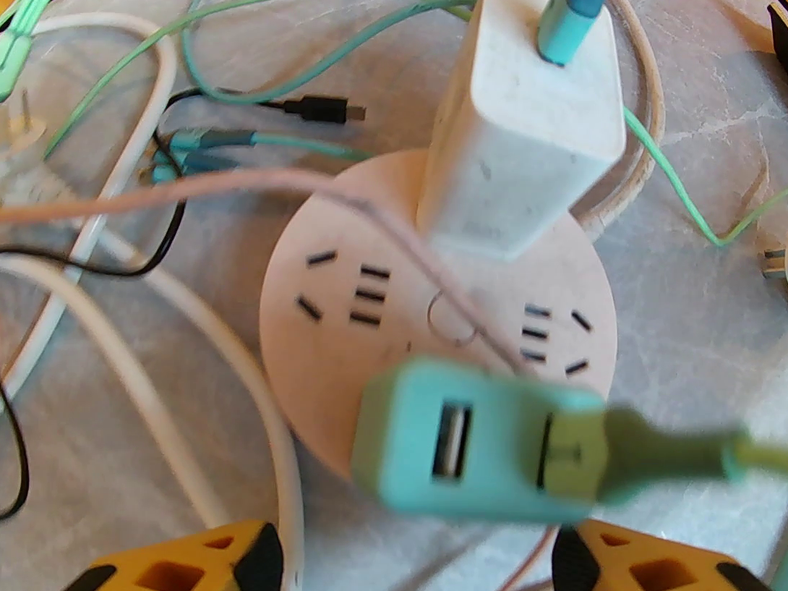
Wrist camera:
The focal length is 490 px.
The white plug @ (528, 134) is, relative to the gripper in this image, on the right.
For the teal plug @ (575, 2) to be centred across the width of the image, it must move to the left.
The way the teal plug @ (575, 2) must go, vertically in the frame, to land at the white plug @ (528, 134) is down.
